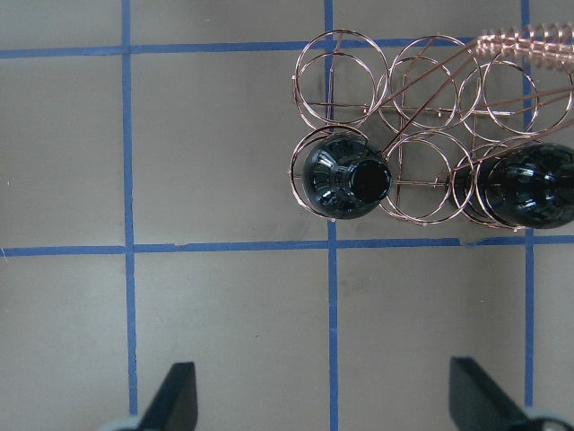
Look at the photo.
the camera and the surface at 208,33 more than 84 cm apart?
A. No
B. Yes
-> A
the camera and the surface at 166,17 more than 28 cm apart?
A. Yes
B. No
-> A
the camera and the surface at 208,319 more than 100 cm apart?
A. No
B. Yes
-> A
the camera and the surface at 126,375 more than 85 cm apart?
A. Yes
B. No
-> B
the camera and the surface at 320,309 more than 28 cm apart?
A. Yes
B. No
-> A
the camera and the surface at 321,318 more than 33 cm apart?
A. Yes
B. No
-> A
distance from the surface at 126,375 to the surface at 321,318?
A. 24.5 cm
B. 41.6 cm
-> A
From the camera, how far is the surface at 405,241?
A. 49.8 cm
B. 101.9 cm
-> A
